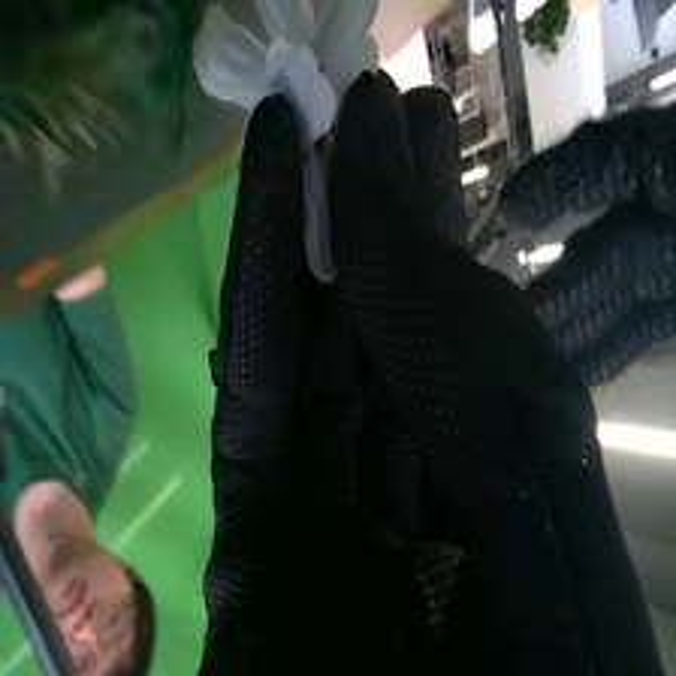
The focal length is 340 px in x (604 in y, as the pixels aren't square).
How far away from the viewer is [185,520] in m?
1.177

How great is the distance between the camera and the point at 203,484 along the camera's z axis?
1216mm

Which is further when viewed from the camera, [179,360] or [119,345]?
[179,360]

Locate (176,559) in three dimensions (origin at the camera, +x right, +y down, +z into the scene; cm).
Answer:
(-56.4, 43.2, 116.1)

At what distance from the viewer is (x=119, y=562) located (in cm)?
74.0

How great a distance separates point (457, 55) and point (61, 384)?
5100mm

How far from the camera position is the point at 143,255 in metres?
1.054

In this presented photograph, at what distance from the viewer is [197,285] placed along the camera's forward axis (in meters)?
1.176

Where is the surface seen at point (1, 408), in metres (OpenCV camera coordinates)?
(-0.622, 0.075, 0.621)

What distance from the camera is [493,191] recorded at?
4742mm

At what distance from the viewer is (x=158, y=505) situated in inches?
44.04

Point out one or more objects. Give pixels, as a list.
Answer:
- white artificial flower [297, 73]

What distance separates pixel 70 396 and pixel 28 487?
0.115m

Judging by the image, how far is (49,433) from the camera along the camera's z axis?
668 millimetres

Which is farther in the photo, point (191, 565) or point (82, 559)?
point (191, 565)

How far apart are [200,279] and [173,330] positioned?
0.132m

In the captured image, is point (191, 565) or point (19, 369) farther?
point (191, 565)

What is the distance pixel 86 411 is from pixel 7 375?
126 millimetres
